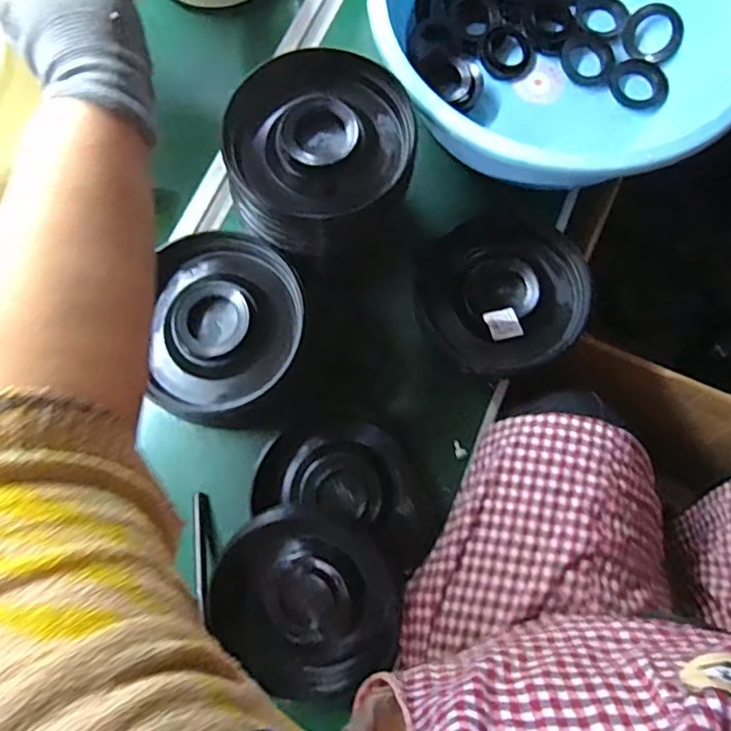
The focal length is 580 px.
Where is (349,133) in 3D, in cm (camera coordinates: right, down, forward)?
(-1.3, -18.8, 45.2)

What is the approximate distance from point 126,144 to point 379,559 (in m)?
0.39

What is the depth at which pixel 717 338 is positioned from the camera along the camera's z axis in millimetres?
808

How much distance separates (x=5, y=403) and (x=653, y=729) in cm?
31.1

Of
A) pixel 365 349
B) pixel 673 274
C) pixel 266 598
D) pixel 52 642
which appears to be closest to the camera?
pixel 52 642

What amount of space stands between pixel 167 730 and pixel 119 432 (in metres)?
0.13

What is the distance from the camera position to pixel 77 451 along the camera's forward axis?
26.0 centimetres

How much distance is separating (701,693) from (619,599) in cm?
21.6

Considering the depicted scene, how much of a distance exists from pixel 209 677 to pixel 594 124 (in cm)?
63.7

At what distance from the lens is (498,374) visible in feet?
1.84

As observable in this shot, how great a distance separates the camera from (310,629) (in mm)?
504

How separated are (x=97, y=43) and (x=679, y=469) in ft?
2.38

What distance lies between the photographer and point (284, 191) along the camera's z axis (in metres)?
0.47

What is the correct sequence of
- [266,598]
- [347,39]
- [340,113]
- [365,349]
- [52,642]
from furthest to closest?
[347,39] → [365,349] → [266,598] → [340,113] → [52,642]

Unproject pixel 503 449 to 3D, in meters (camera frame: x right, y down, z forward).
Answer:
(0.119, 0.069, 0.507)

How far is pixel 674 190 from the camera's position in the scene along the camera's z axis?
767 millimetres

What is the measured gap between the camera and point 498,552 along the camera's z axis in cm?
48.0

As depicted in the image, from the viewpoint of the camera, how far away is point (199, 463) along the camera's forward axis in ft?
1.87

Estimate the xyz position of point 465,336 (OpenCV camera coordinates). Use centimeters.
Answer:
(9.8, -3.1, 56.3)

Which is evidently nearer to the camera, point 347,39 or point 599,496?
point 599,496

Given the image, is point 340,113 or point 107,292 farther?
point 340,113

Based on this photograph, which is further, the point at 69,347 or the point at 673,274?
the point at 673,274

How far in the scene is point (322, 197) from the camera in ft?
1.50
